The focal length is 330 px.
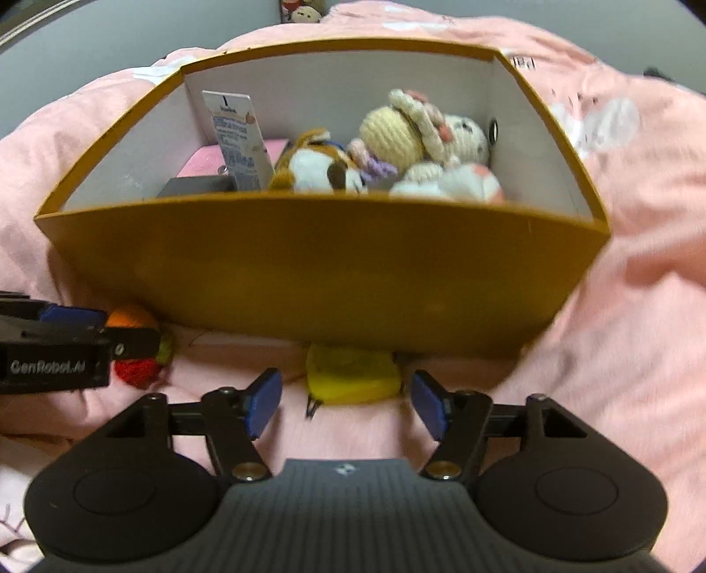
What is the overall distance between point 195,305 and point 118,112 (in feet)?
0.708

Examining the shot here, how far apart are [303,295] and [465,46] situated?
0.233m

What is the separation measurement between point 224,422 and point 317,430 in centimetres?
11.2

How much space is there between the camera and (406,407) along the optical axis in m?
0.181

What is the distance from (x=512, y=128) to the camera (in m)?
0.188

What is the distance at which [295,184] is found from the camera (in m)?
0.174

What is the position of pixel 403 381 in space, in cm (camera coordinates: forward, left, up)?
(18.6, -3.1, -5.0)

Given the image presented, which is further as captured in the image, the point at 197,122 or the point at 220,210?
the point at 197,122

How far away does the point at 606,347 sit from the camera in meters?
0.108

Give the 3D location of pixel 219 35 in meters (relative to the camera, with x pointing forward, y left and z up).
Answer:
(1.110, 0.636, 1.263)

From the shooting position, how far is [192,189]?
0.781 ft

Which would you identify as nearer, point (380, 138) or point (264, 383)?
point (264, 383)

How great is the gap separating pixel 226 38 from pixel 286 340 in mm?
1727

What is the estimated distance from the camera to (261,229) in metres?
0.116

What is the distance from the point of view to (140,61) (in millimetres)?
834

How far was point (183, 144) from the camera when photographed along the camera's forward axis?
0.893ft

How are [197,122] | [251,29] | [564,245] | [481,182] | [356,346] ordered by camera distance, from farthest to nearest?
[251,29] > [197,122] > [356,346] > [481,182] > [564,245]
